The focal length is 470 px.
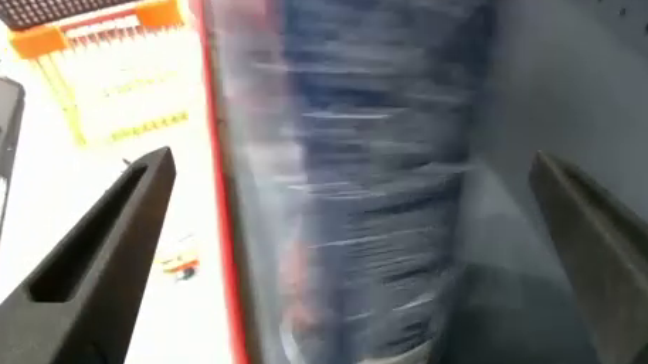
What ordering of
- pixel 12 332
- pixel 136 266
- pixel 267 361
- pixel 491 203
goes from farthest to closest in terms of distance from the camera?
1. pixel 491 203
2. pixel 267 361
3. pixel 136 266
4. pixel 12 332

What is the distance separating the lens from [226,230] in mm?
252

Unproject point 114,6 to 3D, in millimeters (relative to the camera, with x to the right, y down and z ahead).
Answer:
(-320, -269, 701)

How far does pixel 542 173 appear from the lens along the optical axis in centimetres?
11.6

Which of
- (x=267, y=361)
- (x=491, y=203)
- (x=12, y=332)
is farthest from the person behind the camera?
(x=491, y=203)

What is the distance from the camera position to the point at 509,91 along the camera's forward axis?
301 millimetres

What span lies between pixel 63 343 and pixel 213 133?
9.56 inches

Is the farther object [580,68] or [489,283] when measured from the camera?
[580,68]

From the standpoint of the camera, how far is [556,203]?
109 millimetres

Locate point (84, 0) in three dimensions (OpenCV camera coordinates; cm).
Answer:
(-35.7, -27.1, 68.2)

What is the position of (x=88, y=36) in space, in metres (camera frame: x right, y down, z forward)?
(-0.374, -0.232, 0.729)

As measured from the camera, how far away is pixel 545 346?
0.198m

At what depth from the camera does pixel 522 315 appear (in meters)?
0.207

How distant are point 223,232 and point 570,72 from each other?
0.806 ft

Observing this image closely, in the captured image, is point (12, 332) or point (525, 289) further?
point (525, 289)

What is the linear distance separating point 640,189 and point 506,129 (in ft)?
0.248

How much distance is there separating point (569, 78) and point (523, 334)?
184 mm

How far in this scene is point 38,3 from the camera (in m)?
0.665

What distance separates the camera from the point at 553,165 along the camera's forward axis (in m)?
0.111

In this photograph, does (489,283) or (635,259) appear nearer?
(635,259)

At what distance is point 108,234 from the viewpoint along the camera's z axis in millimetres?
93

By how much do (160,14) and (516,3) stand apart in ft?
1.823

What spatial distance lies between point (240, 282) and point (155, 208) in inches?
5.24
